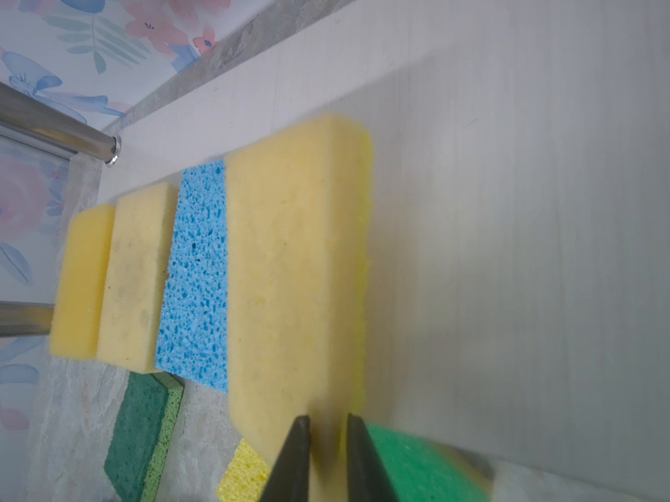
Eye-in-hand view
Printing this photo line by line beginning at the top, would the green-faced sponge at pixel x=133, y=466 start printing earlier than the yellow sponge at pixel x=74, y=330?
no
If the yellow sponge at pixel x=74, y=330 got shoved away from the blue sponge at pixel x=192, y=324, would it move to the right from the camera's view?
no
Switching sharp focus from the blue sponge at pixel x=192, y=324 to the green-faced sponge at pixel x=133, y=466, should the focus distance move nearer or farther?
farther
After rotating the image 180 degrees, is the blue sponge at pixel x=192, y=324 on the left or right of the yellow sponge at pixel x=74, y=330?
left
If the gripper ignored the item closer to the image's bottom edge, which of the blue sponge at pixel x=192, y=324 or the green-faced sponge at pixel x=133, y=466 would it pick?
the blue sponge
